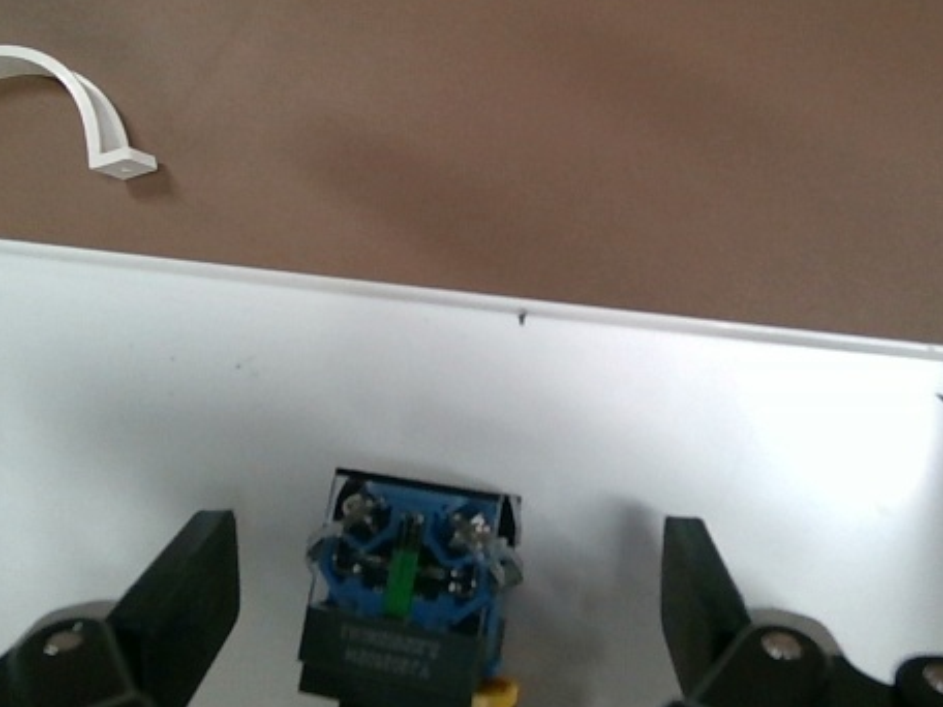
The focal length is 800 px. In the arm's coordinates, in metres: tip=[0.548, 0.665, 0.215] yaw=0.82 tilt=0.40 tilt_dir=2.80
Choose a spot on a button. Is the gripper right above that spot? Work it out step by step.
Button: at (445, 598)
Going straight down, the gripper lands at: (457, 540)
Error right in the image: about 0.003 m
Error up in the image: about -0.009 m
Image right, in the arm's axes = (cos(yaw), sin(yaw)) = (cos(0.82), sin(0.82)) = (0.682, 0.731)
Image up, in the arm's axes = (-sin(yaw), cos(yaw)) = (-0.731, 0.682)
Move = error right * image right + error up * image up = 0.003 * (0.682, 0.731) + (-0.009) * (-0.731, 0.682) = (0.009, -0.004) m
New position = tip + move = (0.548, 0.665) + (0.009, -0.004) = (0.557, 0.661) m
Length of the move = sqrt(0.009^2 + (-0.004)^2) = 0.010 m
Lined up (within 0.02 m)? 0.010 < 0.02, so yes
